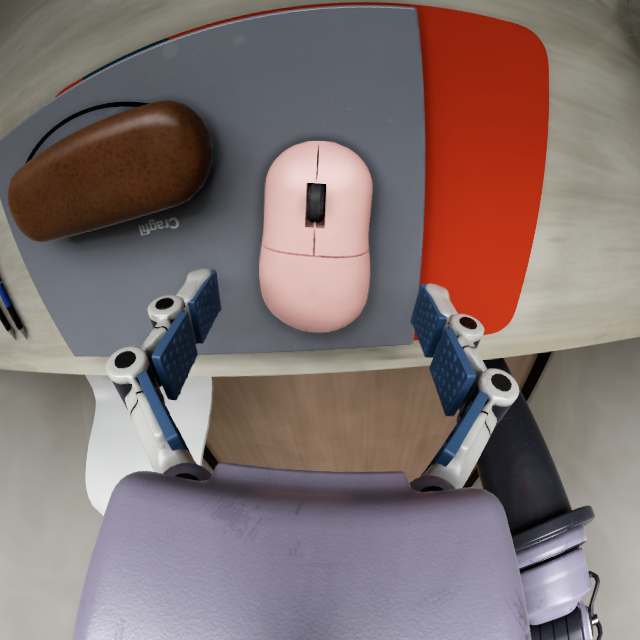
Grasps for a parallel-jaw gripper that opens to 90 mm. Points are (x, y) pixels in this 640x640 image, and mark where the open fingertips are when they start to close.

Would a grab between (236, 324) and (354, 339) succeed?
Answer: No

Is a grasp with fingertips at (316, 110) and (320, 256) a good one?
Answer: No

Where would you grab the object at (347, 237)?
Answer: [[245, 239], [386, 240]]

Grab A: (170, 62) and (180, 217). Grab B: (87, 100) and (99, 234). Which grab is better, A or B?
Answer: B

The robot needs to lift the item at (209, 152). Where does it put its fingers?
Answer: [[90, 97], [118, 232]]

